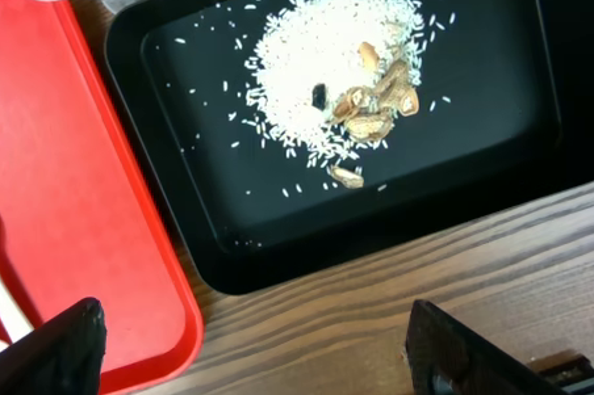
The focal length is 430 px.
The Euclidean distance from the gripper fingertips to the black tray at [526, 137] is 268 millimetres.
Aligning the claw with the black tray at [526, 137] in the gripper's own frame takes 181 millimetres to the right and 31 millimetres down.
